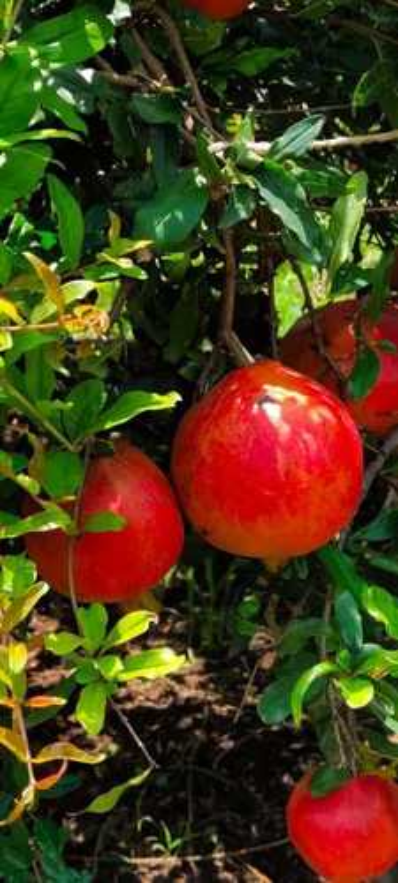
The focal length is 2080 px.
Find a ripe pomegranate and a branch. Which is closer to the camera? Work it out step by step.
Ripe pomegranate: pixel (267, 463), depth ≈ 91.3 cm
Branch: pixel (315, 324), depth ≈ 101.4 cm
Depths: 91.3 < 101.4
Closer to the camera: ripe pomegranate
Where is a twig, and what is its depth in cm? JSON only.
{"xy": [75, 539], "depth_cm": 92.4}
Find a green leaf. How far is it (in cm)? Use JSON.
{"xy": [347, 223], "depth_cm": 96.6}
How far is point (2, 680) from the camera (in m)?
0.839
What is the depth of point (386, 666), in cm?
95.7
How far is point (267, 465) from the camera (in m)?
0.913
